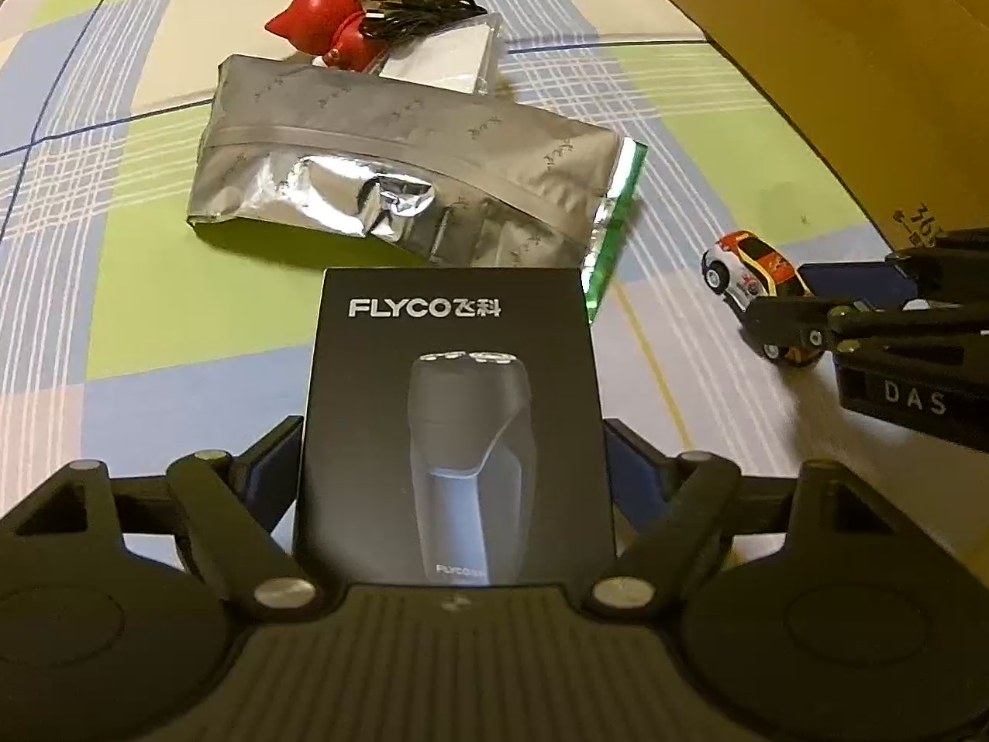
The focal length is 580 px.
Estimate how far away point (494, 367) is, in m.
0.148
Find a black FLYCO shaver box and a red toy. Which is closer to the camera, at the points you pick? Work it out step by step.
Black FLYCO shaver box: pixel (452, 431), depth ≈ 13.8 cm
Red toy: pixel (322, 18), depth ≈ 27.7 cm
Depths: 13.8 < 27.7
Answer: black FLYCO shaver box
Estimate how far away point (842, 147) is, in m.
0.254
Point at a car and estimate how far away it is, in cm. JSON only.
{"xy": [740, 267], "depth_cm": 20.4}
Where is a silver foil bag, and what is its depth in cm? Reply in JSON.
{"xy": [460, 179], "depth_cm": 19.5}
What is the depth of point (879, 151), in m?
0.228
